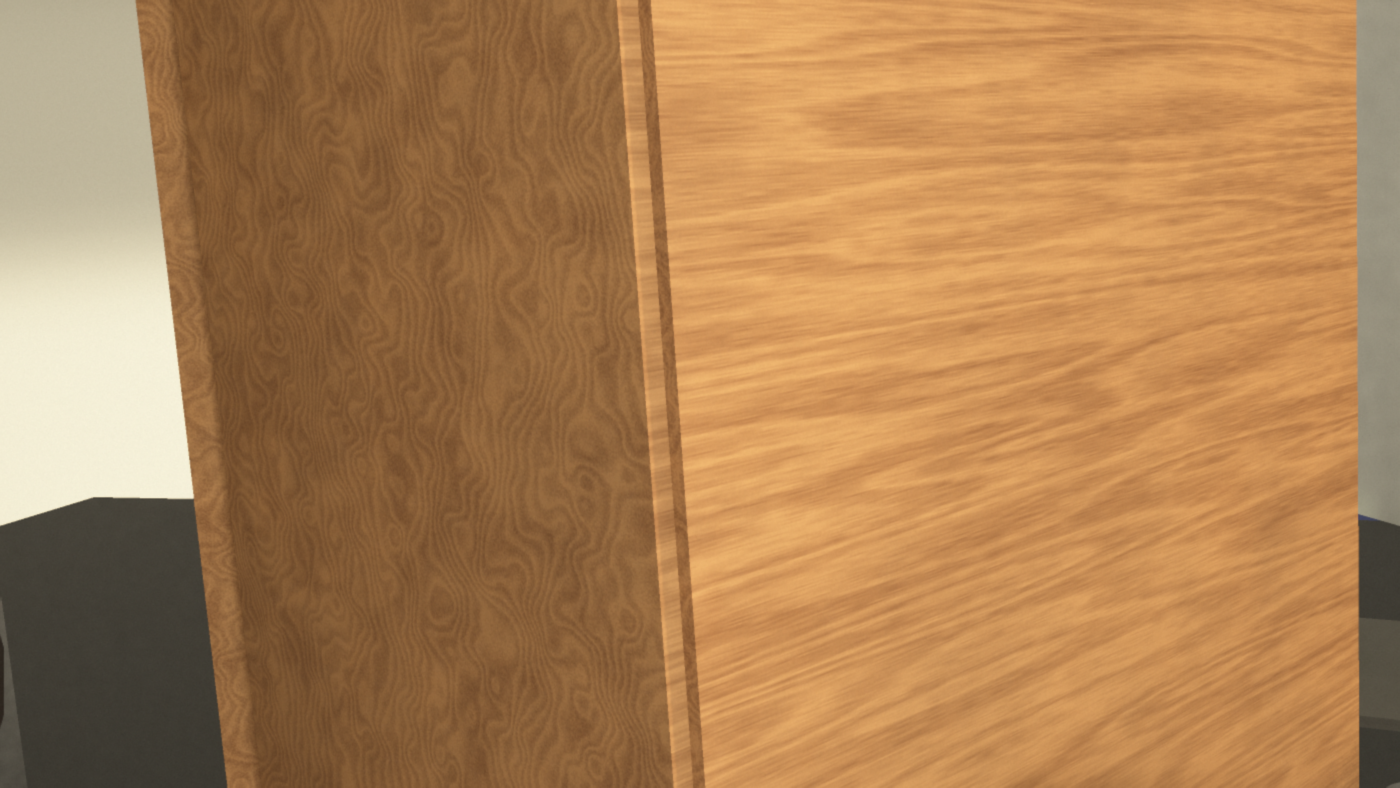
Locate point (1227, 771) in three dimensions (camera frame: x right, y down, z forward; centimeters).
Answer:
(14.9, 10.6, 42.6)

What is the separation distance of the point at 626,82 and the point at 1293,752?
1.025ft

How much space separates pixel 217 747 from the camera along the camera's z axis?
10.914ft

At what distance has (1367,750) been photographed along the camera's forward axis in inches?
114.07

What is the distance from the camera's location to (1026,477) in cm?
35.1

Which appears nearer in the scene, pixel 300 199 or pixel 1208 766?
pixel 300 199

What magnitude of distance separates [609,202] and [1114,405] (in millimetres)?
161

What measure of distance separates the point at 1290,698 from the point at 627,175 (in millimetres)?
292

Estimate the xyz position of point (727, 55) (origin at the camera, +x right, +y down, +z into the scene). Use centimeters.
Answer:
(0.5, -6.2, 27.9)

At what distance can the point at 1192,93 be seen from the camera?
1.283ft

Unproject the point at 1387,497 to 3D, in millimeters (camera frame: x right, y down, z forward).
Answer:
(2069, 311, 4550)

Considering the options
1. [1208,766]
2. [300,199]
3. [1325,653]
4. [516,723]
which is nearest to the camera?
[516,723]

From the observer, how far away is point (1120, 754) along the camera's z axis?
38.7 cm

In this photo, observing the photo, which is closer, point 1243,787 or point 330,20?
point 330,20

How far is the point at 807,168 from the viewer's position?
0.295 m

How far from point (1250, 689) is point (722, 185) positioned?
0.817ft

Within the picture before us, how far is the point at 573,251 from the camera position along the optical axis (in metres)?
0.284

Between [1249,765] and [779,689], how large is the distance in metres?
0.203

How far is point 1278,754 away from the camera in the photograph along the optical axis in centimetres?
44.7

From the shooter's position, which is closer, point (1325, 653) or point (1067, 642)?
point (1067, 642)

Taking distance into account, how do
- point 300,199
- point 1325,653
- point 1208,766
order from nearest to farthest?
point 300,199
point 1208,766
point 1325,653

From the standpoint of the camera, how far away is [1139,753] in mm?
393

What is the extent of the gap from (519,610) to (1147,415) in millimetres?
172
